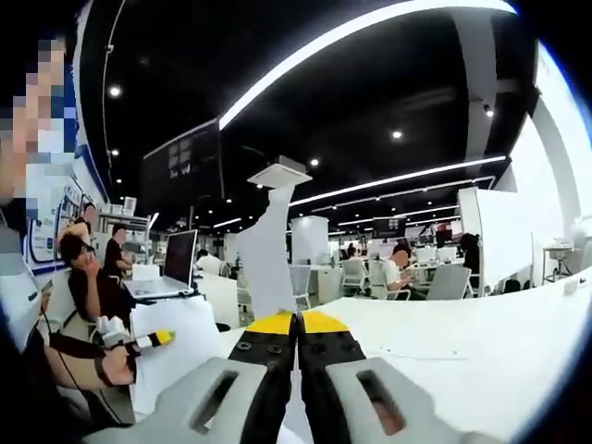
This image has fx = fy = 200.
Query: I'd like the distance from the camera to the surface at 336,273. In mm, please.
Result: Roughly 3653 millimeters.
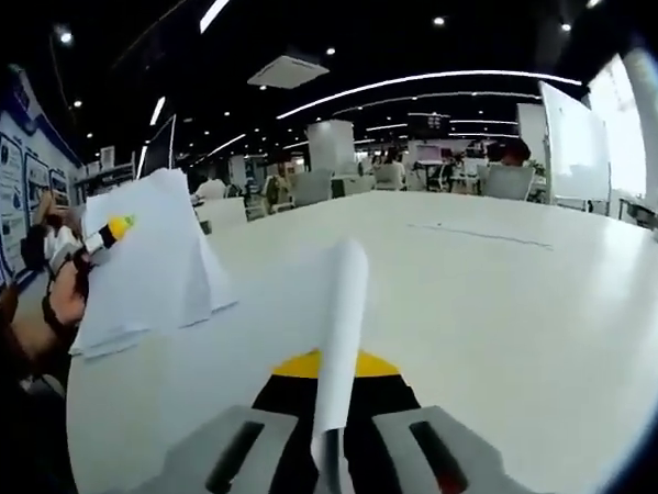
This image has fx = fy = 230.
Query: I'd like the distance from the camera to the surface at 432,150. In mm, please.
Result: Roughly 2677 millimeters.
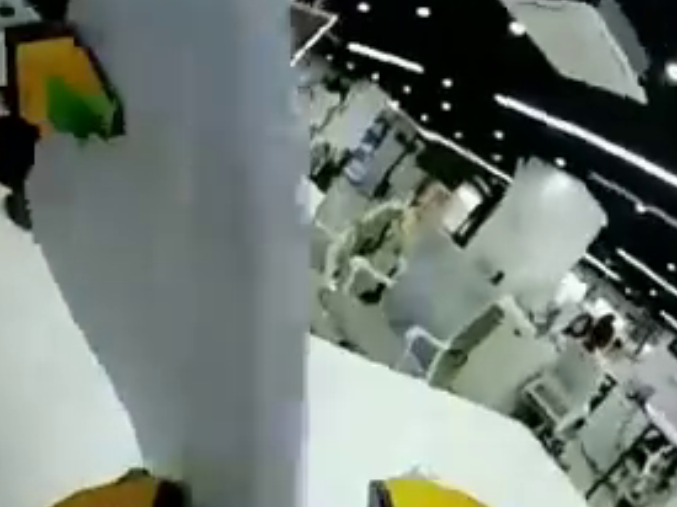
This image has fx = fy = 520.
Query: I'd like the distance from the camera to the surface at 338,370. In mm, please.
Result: Roughly 718 millimeters.
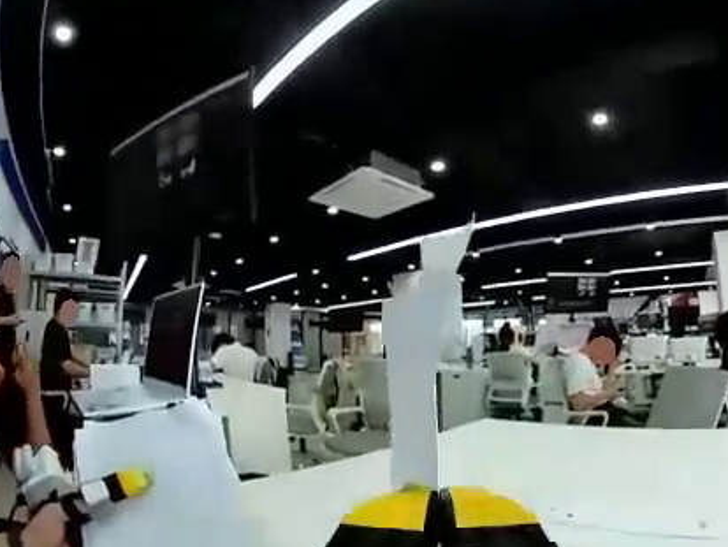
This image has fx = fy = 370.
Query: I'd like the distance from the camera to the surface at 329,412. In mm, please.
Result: Roughly 2418 millimeters.
